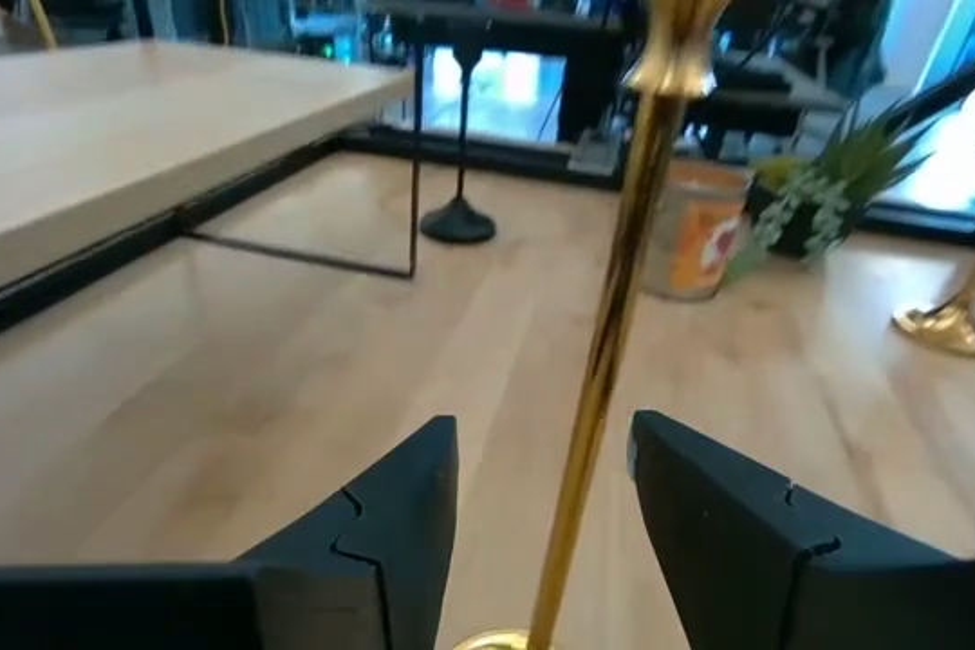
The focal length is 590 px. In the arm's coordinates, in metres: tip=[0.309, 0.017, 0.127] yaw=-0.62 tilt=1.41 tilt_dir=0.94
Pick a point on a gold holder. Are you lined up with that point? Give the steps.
Gold holder: pixel (668, 74)
Spot straight below the gripper: below the image
Gap right in the image ≈ 0.008 m
Gap up in the image ≈ -0.004 m
Image right, in the arm's axes = (cos(yaw), sin(yaw)) = (cos(-0.62), sin(-0.62)) = (0.814, -0.581)
Image up, in the arm's axes = (-sin(yaw), cos(yaw)) = (0.581, 0.814)
Move = gap right × image right + gap up × image up = 0.008 × (0.814, -0.581) + (-0.004) × (0.581, 0.814) = (0.004, -0.008) m
Target = tip + move = (0.309, 0.017) + (0.004, -0.008) = (0.313, 0.009) m
Length of the move = √(0.004² + (-0.008)²) = 0.009 m
Lined up (within 0.02 m)? 0.009 < 0.02, so yes
